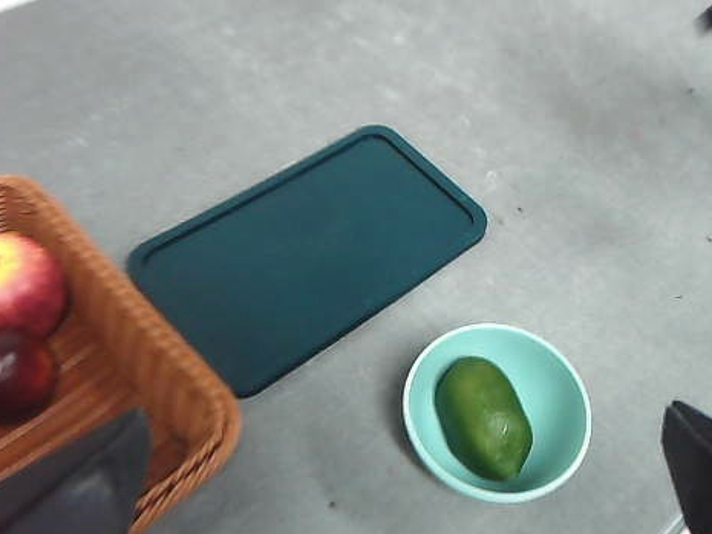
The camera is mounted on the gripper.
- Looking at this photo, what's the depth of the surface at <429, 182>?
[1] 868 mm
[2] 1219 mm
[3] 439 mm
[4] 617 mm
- [4]
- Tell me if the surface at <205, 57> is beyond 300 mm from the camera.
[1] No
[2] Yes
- [2]
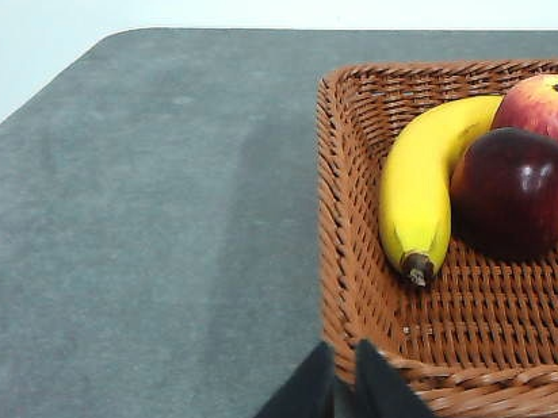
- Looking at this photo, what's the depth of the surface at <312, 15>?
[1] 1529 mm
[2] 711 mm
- [2]
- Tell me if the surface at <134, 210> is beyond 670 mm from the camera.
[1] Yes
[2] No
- [2]
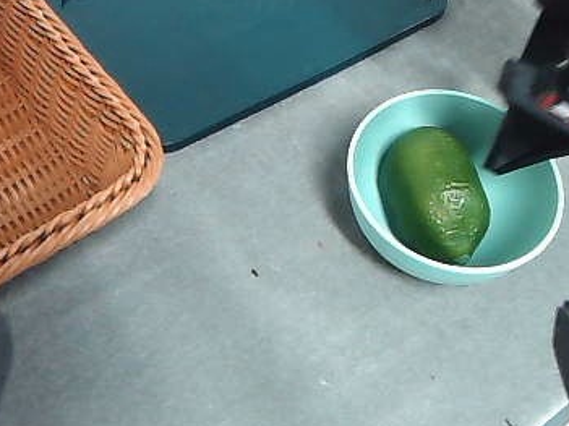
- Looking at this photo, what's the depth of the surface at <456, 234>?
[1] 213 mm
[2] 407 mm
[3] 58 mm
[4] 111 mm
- [2]
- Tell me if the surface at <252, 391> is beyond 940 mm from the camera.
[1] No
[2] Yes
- [1]
